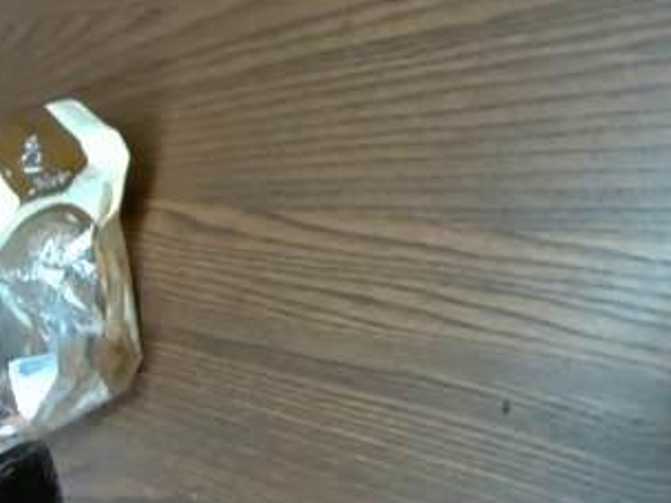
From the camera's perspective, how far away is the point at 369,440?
0.353 m

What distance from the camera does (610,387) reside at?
0.293 metres

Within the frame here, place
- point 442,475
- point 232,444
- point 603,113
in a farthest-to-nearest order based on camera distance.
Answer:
point 232,444
point 442,475
point 603,113

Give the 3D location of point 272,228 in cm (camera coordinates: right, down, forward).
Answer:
(-3.3, -1.3, 39.1)

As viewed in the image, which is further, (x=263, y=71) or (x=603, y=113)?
(x=263, y=71)

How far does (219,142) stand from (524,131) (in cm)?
18.0

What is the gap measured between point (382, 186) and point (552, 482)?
0.158 meters

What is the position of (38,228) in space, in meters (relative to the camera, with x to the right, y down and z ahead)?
(-0.168, -0.014, 0.424)

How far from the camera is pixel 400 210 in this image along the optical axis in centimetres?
35.0

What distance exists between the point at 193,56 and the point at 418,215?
0.591ft

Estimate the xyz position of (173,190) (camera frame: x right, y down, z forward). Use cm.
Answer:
(-9.5, -3.6, 43.2)

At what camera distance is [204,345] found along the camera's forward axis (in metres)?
0.413

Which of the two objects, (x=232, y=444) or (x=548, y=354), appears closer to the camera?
(x=548, y=354)

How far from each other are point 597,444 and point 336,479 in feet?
0.432

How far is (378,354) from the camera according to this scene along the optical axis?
35.2cm

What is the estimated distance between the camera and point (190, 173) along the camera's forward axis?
0.426 metres

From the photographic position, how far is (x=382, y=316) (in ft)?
1.157

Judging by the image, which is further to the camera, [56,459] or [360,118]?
[56,459]

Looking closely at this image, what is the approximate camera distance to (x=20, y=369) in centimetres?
41.3

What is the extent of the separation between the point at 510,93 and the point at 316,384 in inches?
6.85

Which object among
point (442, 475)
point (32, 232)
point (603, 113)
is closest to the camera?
point (603, 113)

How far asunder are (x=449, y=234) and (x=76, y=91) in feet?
0.940

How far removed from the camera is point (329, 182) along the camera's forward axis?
0.373 m
